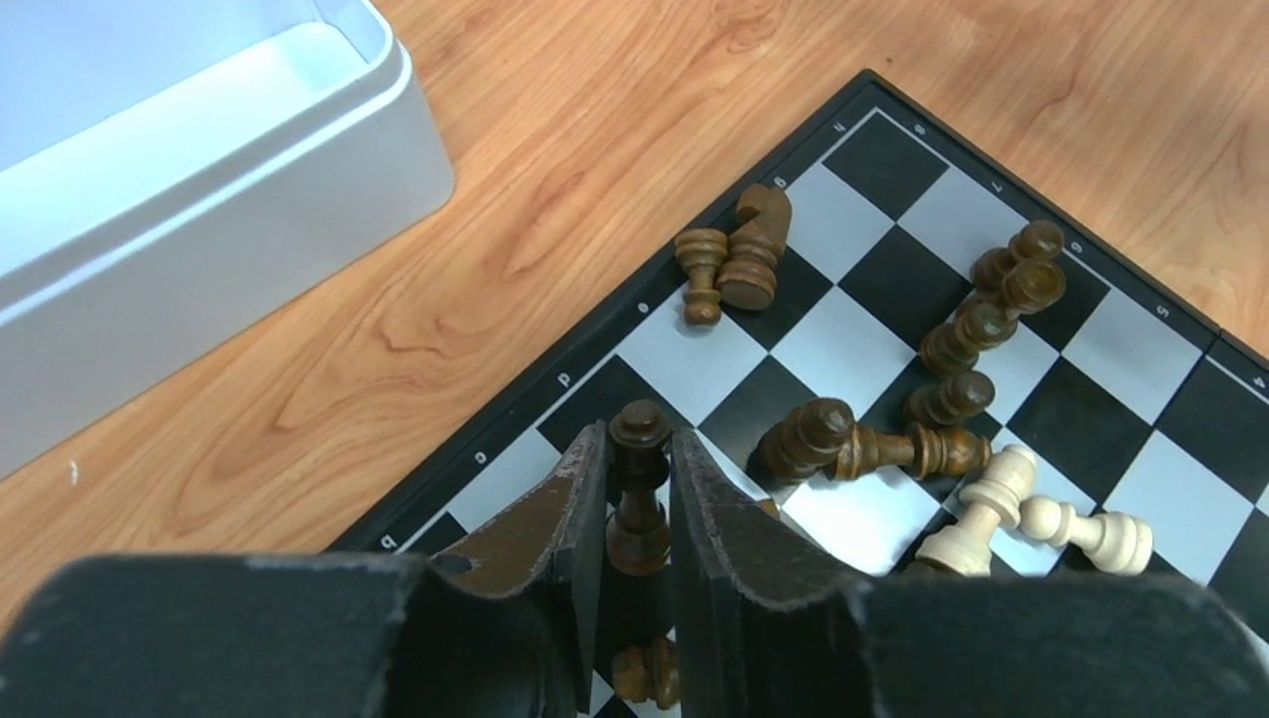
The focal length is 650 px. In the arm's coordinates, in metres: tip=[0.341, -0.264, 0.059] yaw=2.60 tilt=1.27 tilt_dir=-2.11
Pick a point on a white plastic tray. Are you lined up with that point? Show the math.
White plastic tray: at (133, 223)
Going straight down, the gripper lands at: (640, 440)
Offset right in the picture ≈ -0.118 m
Offset up in the picture ≈ 0.045 m
Picture right, in the arm's axes = (cos(yaw), sin(yaw)) = (cos(2.60), sin(2.60)) = (-0.857, 0.516)
Picture up, in the arm's axes = (-sin(yaw), cos(yaw)) = (-0.516, -0.857)
Move = offset right * picture right + offset up * picture up = -0.118 * (-0.857, 0.516) + 0.045 * (-0.516, -0.857) = (0.078, -0.099) m
New position = tip + move = (0.341, -0.264) + (0.078, -0.099) = (0.419, -0.363) m
Length of the move = sqrt(0.078^2 + (-0.099)^2) = 0.126 m
Lined up (within 0.02 m)? 0.126 >= 0.02, so no
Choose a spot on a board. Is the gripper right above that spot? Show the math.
Board: at (1130, 385)
Going straight down, the gripper lands at: (640, 440)
Offset right in the picture ≈ 0.146 m
Offset up in the picture ≈ 0.027 m
Picture right, in the arm's axes = (cos(yaw), sin(yaw)) = (cos(2.60), sin(2.60)) = (-0.857, 0.516)
Picture up, in the arm's axes = (-sin(yaw), cos(yaw)) = (-0.516, -0.857)
Move = offset right * picture right + offset up * picture up = 0.146 * (-0.857, 0.516) + 0.027 * (-0.516, -0.857) = (-0.139, 0.052) m
New position = tip + move = (0.341, -0.264) + (-0.139, 0.052) = (0.202, -0.212) m
Length of the move = sqrt((-0.139)^2 + 0.052^2) = 0.148 m
Lined up (within 0.02 m)? 0.148 >= 0.02, so no
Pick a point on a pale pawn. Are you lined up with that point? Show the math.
Pale pawn: at (1112, 534)
Going straight down, the gripper lands at: (640, 440)
Offset right in the picture ≈ 0.121 m
Offset up in the picture ≈ -0.018 m
Picture right, in the arm's axes = (cos(yaw), sin(yaw)) = (cos(2.60), sin(2.60)) = (-0.857, 0.516)
Picture up, in the arm's axes = (-sin(yaw), cos(yaw)) = (-0.516, -0.857)
Move = offset right * picture right + offset up * picture up = 0.121 * (-0.857, 0.516) + (-0.018) * (-0.516, -0.857) = (-0.094, 0.078) m
New position = tip + move = (0.341, -0.264) + (-0.094, 0.078) = (0.247, -0.186) m
Length of the move = sqrt((-0.094)^2 + 0.078^2) = 0.122 m
Lined up (within 0.02 m)? 0.122 >= 0.02, so no
